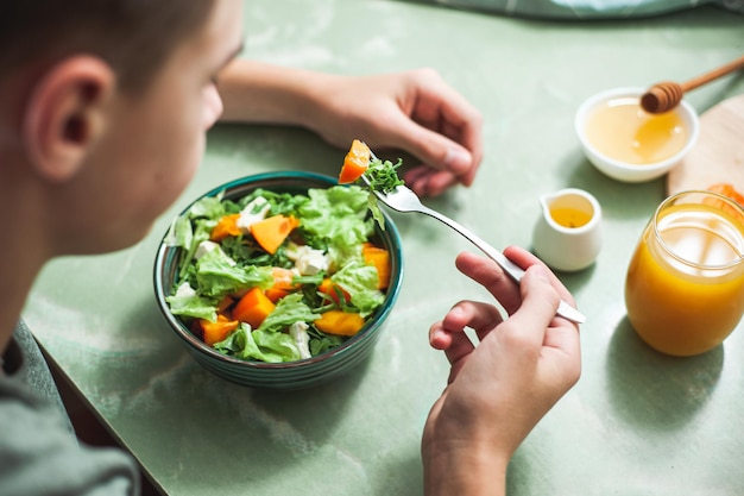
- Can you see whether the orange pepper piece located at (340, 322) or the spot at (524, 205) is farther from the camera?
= spot at (524, 205)
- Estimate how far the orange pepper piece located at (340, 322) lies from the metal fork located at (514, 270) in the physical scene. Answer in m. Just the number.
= 0.120
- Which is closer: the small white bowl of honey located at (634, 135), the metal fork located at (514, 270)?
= metal fork
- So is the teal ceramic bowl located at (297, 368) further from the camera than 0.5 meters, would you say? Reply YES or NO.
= YES.
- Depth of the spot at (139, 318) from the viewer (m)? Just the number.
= 0.795
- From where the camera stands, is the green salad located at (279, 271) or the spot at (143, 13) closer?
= spot at (143, 13)
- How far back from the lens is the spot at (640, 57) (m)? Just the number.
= 0.957
